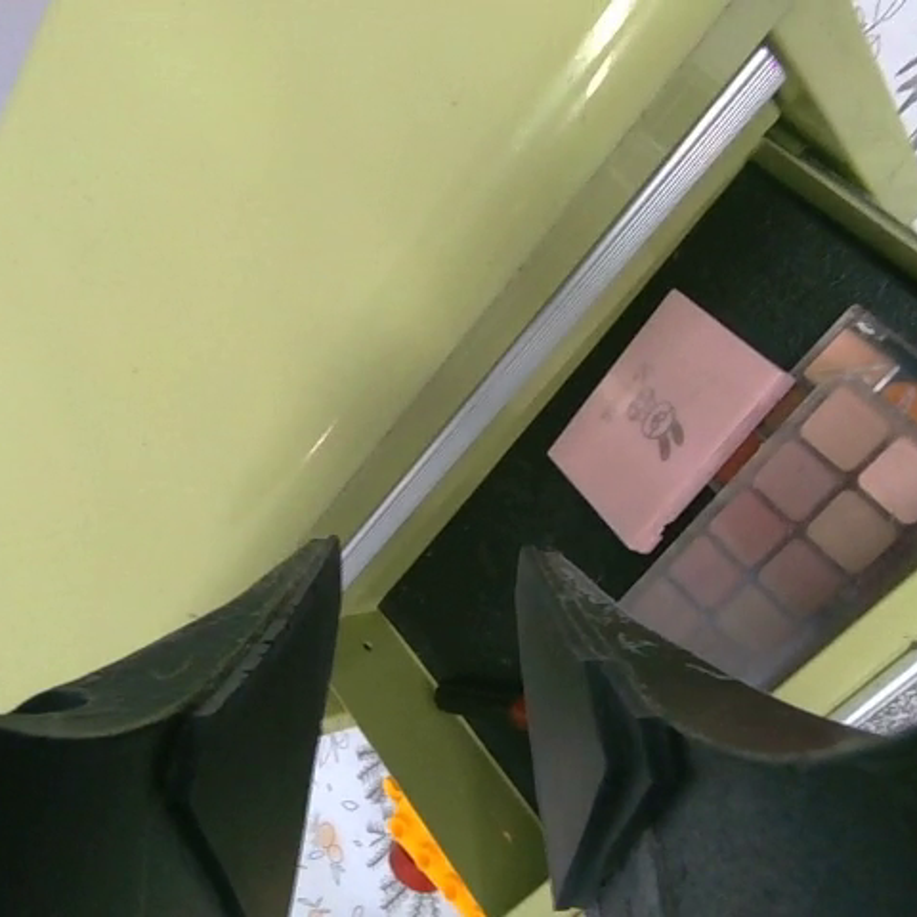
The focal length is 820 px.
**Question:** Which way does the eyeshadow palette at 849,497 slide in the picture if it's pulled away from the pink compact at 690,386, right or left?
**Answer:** right

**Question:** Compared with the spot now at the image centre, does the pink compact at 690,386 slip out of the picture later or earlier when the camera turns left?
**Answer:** earlier

